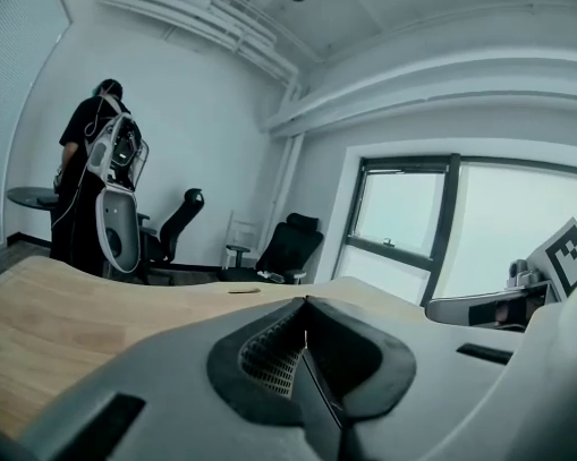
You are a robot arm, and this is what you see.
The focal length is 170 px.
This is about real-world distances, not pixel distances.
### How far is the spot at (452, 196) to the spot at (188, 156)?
2.52 meters or so.

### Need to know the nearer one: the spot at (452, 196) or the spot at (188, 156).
That's the spot at (452, 196).

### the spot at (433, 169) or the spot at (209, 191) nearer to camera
The nearer one is the spot at (433, 169).

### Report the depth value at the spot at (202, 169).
Close to 1.78 meters.

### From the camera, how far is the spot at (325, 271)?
The spot at (325, 271) sits about 1.70 meters away.

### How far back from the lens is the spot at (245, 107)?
1.86 meters from the camera.

